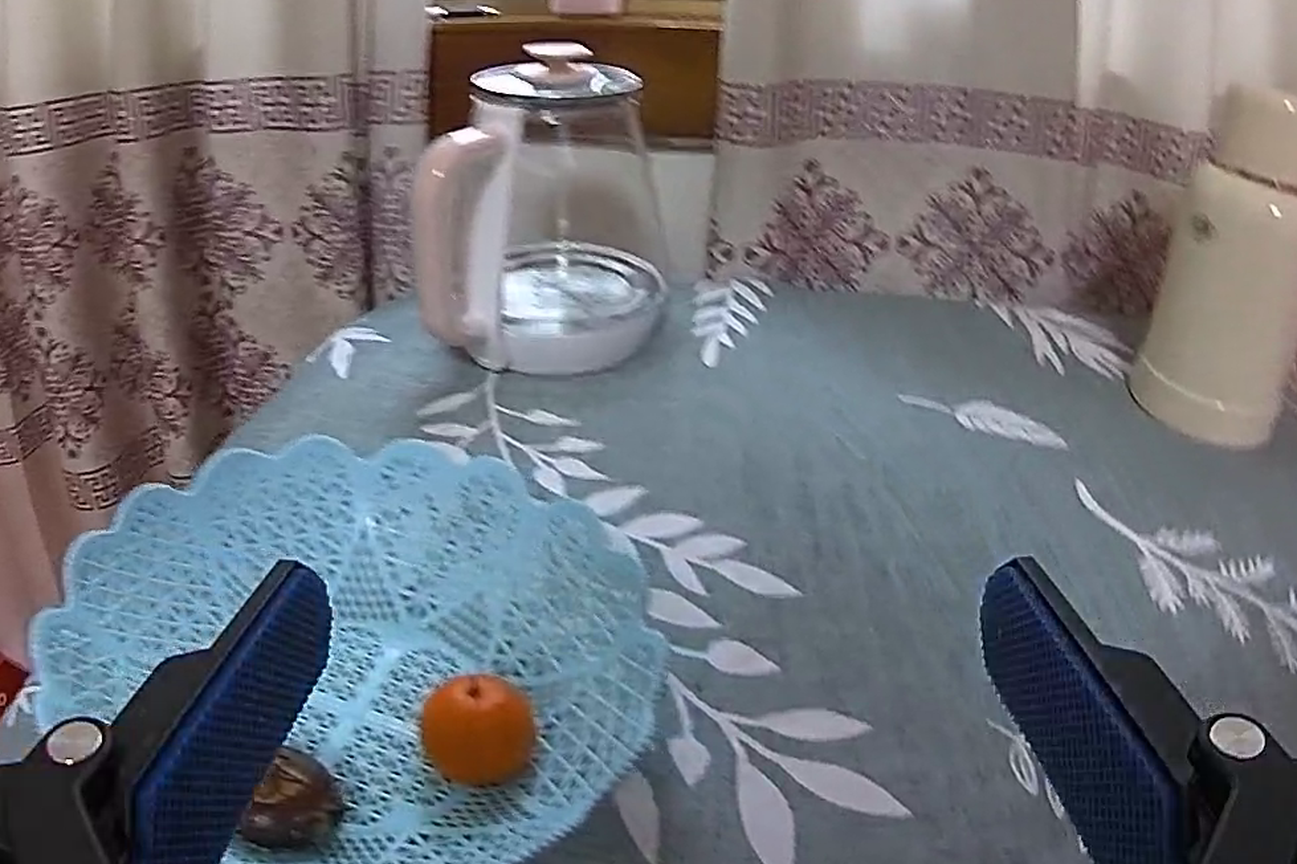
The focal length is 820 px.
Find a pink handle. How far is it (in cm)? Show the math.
Location: (455, 163)
Edges: (431, 333), (464, 129)
Size in pixels = √((464 − 431)² + (333 − 129)²) = 207 px
True size ≈ 12.5 cm
Depth = focal length × true size / size in pixels = 820 × 12.5 / 207 = 49.5 cm
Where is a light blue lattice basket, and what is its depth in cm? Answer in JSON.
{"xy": [447, 575], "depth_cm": 32.5}
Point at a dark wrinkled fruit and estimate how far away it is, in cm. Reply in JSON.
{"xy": [293, 809], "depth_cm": 19.7}
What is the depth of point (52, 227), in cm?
65.5
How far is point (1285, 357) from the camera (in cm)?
44.5
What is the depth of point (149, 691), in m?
0.073
